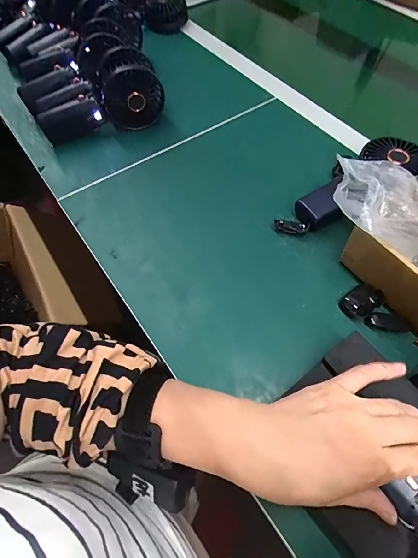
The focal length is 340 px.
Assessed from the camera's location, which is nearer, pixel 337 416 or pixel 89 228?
pixel 337 416

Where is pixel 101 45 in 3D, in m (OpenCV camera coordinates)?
(-0.166, -0.362, 0.523)

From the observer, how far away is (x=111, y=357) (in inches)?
10.49

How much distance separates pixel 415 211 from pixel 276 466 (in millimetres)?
291

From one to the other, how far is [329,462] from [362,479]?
2.2 centimetres

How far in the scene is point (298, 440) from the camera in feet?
0.750

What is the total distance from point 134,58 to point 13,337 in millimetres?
453

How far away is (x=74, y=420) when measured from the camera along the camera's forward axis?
0.814 ft

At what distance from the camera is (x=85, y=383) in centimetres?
25.2

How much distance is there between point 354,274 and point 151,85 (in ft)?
1.331

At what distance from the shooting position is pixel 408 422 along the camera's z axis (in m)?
0.241

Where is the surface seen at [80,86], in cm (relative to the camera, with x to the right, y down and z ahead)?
(-21.2, -31.7, 55.4)

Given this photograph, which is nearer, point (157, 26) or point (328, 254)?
point (328, 254)

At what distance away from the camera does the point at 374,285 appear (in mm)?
376

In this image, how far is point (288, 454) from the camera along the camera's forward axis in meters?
0.224

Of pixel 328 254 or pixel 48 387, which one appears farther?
pixel 328 254

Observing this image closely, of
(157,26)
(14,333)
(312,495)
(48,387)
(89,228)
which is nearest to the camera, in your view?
(312,495)

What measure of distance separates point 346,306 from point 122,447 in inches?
10.45

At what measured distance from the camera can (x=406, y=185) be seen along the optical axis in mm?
358

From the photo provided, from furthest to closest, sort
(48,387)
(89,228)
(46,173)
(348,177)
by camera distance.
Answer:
(46,173)
(89,228)
(348,177)
(48,387)

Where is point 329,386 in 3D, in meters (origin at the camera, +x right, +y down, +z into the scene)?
(0.094, 0.084, 0.262)

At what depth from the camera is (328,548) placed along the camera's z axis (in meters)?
0.277

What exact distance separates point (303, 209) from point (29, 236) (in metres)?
1.012
